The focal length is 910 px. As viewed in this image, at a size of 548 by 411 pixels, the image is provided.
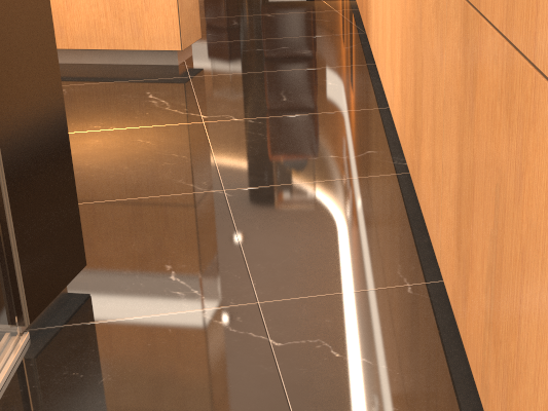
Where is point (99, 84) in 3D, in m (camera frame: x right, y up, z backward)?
(-1.01, 0.70, -5.42)

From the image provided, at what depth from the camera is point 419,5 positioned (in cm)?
298

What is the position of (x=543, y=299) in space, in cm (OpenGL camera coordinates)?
(43, -15, -142)

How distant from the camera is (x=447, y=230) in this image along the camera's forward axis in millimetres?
2477

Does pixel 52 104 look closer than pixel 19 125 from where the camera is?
No

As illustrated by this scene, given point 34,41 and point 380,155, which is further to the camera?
point 380,155

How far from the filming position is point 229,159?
13.2 feet

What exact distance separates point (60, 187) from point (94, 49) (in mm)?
3307

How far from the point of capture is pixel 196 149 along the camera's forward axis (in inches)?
165

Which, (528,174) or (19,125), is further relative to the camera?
(19,125)

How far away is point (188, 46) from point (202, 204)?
100 inches

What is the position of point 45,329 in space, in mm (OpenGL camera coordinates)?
(-653, -357, -2664)

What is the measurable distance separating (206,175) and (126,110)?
3.88 ft

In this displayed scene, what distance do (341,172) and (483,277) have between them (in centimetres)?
190

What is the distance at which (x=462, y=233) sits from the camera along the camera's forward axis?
2.23m

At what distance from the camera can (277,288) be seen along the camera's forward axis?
9.29 ft

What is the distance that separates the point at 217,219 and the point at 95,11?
2830mm

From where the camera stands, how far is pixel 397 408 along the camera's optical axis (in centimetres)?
219

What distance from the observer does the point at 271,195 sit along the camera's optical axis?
3590 millimetres

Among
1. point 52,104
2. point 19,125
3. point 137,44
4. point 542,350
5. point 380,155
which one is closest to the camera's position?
point 542,350

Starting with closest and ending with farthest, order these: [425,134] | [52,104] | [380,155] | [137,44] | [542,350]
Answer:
[542,350]
[52,104]
[425,134]
[380,155]
[137,44]

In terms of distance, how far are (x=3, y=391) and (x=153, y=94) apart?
3.01 meters

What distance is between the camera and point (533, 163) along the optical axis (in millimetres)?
1469
